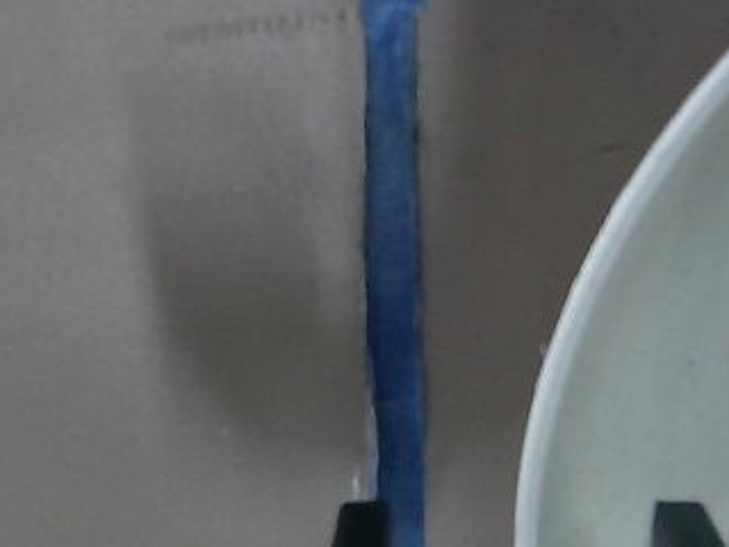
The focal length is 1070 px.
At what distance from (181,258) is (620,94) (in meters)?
0.070

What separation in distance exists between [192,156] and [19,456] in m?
0.058

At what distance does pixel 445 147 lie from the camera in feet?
0.512

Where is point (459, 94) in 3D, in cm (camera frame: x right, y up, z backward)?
(1.4, 2.6, -15.4)

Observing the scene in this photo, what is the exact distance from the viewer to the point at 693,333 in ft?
0.541

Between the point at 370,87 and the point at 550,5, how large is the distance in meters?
0.028

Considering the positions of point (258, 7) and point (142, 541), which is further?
point (142, 541)

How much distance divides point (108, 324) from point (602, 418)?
0.258 feet

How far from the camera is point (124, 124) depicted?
0.516 ft

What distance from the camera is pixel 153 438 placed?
17.4cm

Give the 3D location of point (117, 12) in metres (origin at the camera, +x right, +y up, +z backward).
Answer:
(-0.034, 0.036, -0.152)

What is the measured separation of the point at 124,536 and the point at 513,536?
0.214ft

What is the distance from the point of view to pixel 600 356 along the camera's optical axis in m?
0.164

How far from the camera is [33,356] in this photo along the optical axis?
17.0 centimetres

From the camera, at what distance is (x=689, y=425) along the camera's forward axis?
169mm

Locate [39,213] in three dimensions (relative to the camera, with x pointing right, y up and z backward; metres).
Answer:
(-0.048, 0.009, -0.162)

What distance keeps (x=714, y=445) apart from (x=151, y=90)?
104 mm

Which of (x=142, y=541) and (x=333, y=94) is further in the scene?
(x=142, y=541)

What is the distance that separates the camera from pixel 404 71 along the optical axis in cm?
15.3

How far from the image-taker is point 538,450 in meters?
0.164
